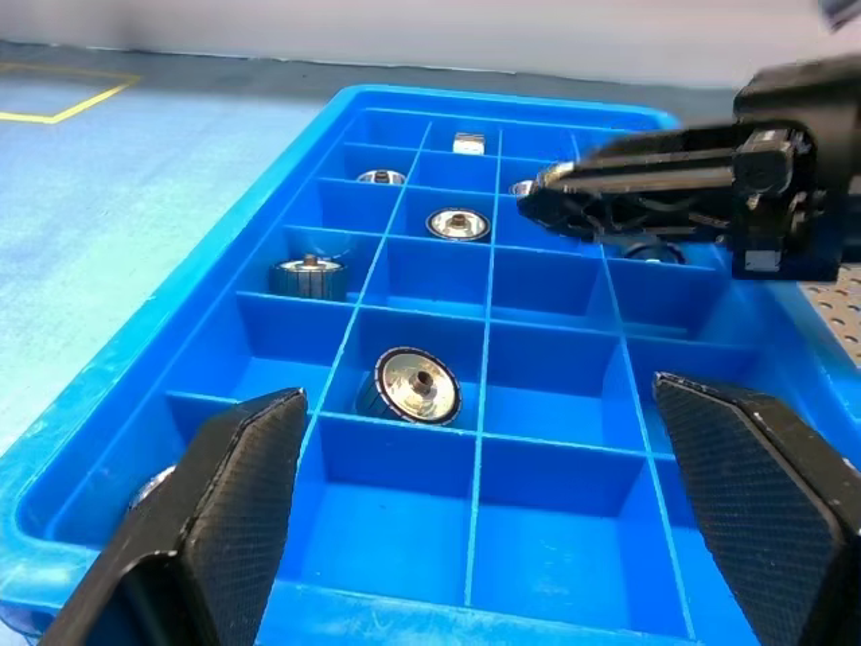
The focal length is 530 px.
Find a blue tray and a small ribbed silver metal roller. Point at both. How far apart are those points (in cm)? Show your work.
Blue tray: pixel (530, 521), depth ≈ 19.2 cm
Small ribbed silver metal roller: pixel (410, 386), depth ≈ 20.8 cm
Gap across the image ≈ 6.4 cm
Depth gap = 20.8 − 19.2 = 1.6 cm
Distance = √(gap across the image² + depth gap²) = √(6.4² + 1.6²) = 6.6 cm
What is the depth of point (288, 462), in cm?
9.3
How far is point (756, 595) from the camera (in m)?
0.074
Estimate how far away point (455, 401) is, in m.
0.210
